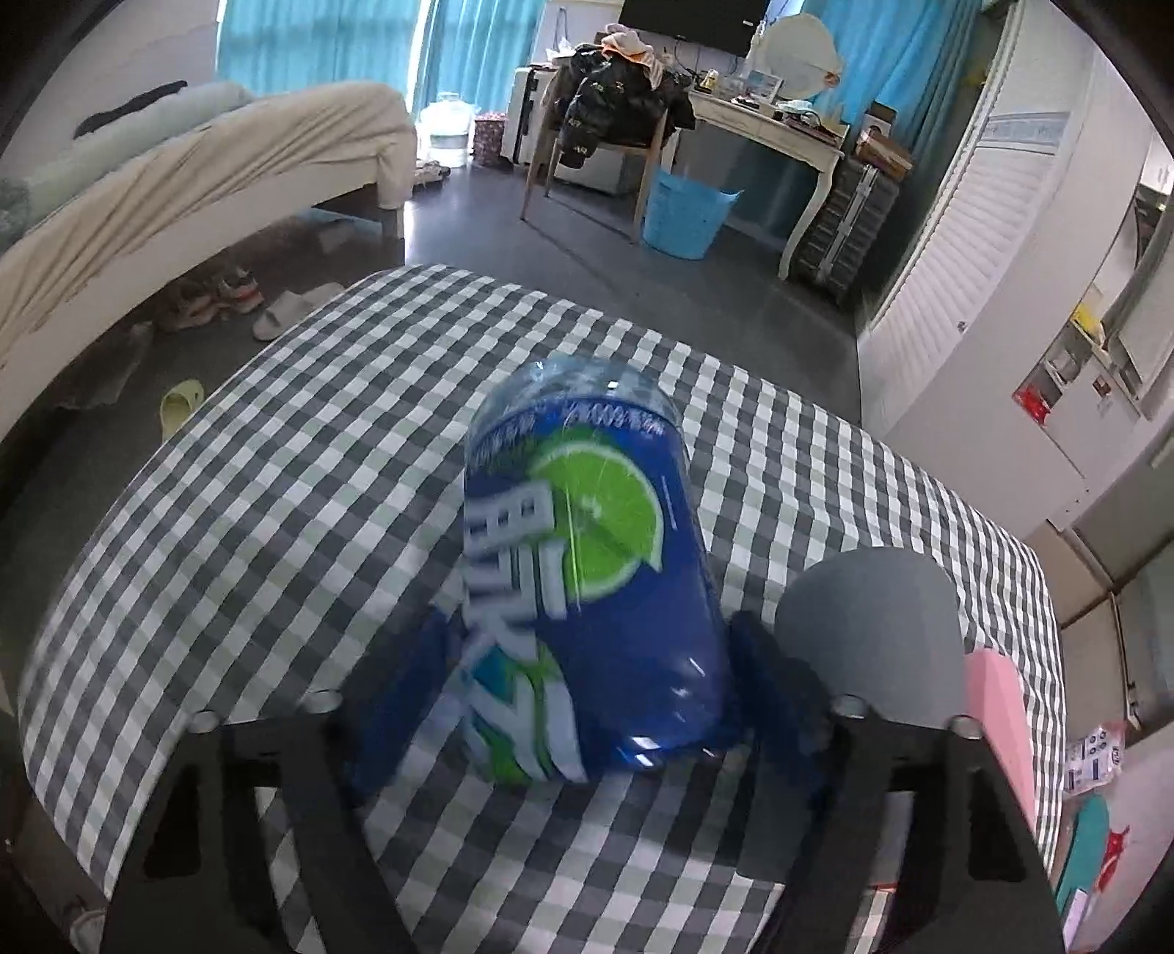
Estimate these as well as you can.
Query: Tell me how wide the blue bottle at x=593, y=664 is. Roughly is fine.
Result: 2 in
